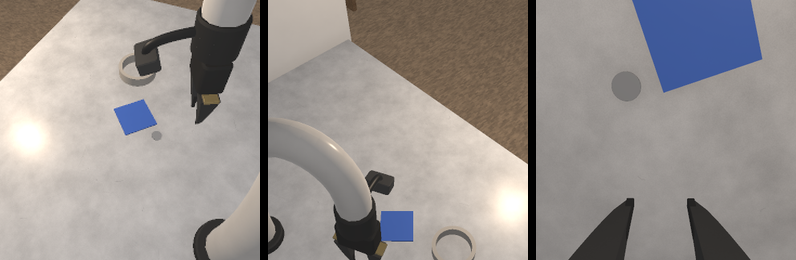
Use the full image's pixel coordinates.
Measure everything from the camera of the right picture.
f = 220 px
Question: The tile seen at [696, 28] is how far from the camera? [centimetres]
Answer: 15.4

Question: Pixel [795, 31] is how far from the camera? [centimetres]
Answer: 15.7

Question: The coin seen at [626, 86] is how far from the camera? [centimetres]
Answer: 16.8

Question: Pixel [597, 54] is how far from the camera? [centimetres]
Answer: 16.3

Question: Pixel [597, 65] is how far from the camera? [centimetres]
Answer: 16.5

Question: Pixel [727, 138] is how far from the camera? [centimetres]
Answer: 18.2

